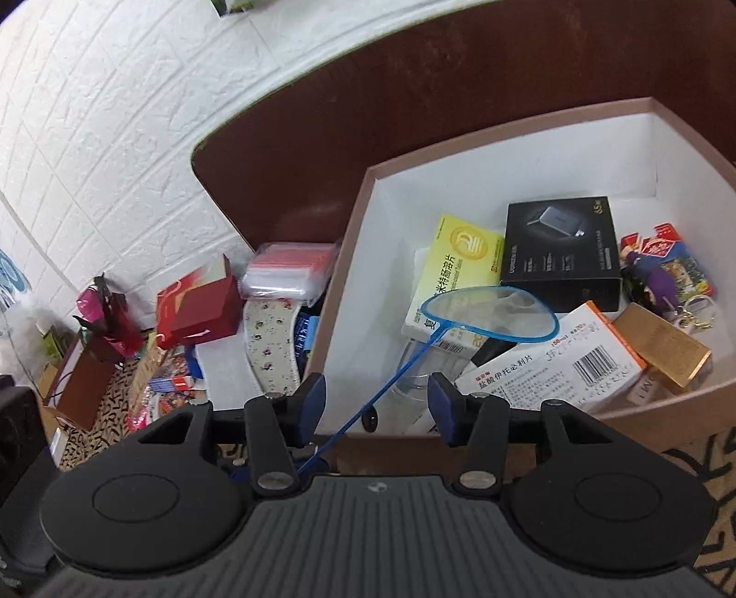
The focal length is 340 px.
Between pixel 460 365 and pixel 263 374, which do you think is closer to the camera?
pixel 460 365

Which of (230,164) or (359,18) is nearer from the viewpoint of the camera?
(359,18)

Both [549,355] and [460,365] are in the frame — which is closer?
[549,355]

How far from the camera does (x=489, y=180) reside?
1.036ft

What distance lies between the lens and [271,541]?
0.041 meters

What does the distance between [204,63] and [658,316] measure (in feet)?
1.598

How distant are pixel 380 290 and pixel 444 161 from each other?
140 mm

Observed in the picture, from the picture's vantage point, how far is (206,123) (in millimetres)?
343

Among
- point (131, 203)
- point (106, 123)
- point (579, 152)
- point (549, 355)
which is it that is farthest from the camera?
point (131, 203)

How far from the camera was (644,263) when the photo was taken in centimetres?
21.3

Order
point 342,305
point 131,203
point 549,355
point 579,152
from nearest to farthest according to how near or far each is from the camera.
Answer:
point 549,355
point 342,305
point 579,152
point 131,203

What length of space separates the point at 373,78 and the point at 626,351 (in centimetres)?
30.7

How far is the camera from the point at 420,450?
13.2 centimetres

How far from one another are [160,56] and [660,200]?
591 millimetres

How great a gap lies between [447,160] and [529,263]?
0.127m

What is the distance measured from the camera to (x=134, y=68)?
279mm

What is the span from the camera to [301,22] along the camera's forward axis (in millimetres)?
254

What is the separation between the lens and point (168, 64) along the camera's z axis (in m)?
0.281

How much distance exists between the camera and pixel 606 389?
0.174 m

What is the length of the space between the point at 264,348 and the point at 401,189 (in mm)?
218

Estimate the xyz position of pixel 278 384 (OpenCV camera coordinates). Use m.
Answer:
(-0.097, 0.084, 0.321)

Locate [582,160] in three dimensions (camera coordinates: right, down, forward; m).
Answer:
(0.200, -0.134, 0.276)

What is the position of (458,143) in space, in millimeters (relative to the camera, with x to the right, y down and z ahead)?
(76, -145, 296)
